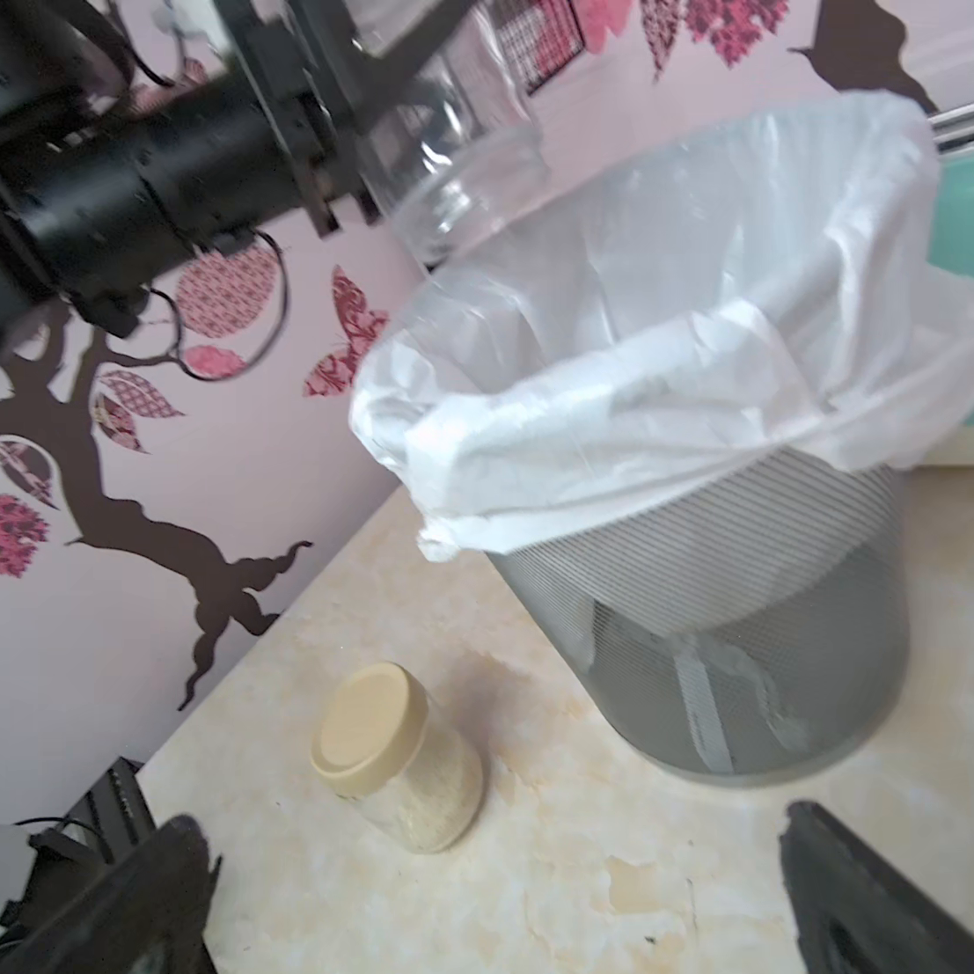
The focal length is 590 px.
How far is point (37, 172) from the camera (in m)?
0.23
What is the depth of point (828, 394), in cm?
19.9
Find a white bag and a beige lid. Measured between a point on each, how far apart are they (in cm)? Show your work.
White bag: at (719, 313), depth ≈ 17.8 cm
Beige lid: at (367, 738), depth ≈ 38.2 cm
Gap across the image ≈ 24.5 cm
Depth gap = 38.2 - 17.8 = 20.4 cm
Total distance = √(gap across the image² + depth gap²) = √(24.5² + 20.4²) = 31.9 cm
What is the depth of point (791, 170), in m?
0.30
